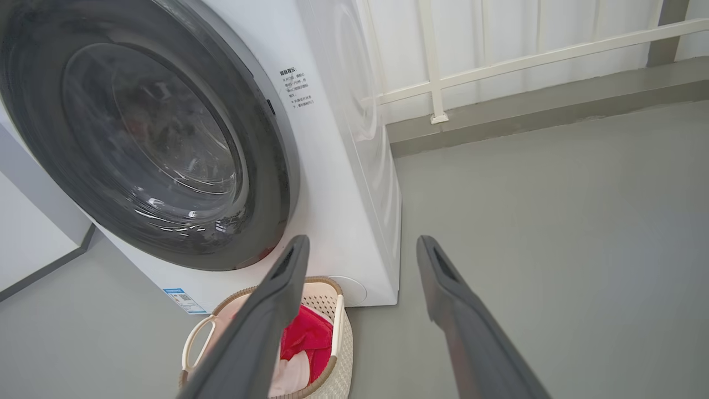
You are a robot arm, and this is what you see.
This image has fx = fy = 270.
Query: Range to the point at <156, 158>?
A. 506 millimeters
B. 1078 millimeters
Result: A.
Query: how far away is the point at <80, 179> from the camera in this shot
A. 272 millimeters
B. 468 millimeters
Result: B.
Query: the depth at the point at <171, 162>?
A. 895 millimeters
B. 499 millimeters
C. 1603 millimeters
D. 279 millimeters
Result: B.
Query: camera to the point at <60, 211> distance pls
A. 3632 millimeters
B. 2163 millimeters
C. 767 millimeters
D. 1288 millimeters
Result: D.
Query: How much distance separates the camera from the point at <95, 290>?
A. 3383 millimeters
B. 1029 millimeters
C. 1866 millimeters
D. 6135 millimeters
Result: B.
Query: How far is the point at <616, 40> from where the picture was taken?
A. 1986 millimeters
B. 954 millimeters
Result: B.
Query: If you measured straight from the point at <80, 179> to the point at <60, 211> with a ruler, what would you get?
A. 2048 millimeters
B. 5382 millimeters
C. 3320 millimeters
D. 1264 millimeters
Result: D.
